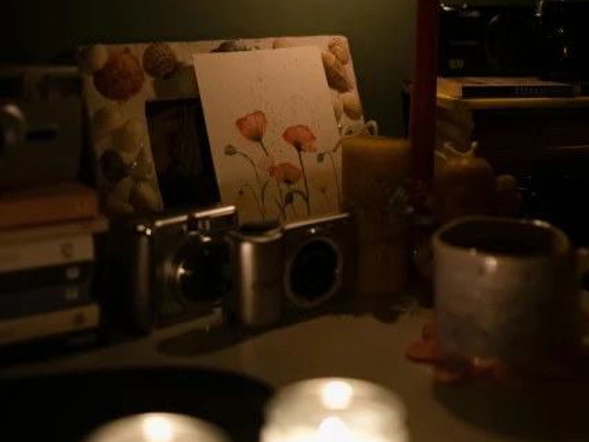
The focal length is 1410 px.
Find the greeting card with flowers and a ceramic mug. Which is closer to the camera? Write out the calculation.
Greeting card with flowers: pixel (271, 133), depth ≈ 92.9 cm
Ceramic mug: pixel (523, 289), depth ≈ 72.1 cm
Depths: 72.1 < 92.9
Closer: ceramic mug
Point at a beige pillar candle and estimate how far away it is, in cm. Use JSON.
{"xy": [379, 209], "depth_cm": 85.0}
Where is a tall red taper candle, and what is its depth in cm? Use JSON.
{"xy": [425, 51], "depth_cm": 87.2}
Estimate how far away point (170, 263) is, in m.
0.789
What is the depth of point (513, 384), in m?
0.727
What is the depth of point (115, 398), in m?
0.723
